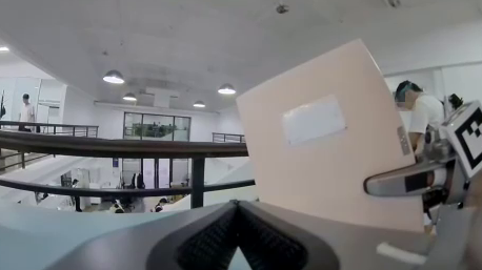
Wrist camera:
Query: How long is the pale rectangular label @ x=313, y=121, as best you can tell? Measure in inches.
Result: 3.6 inches.
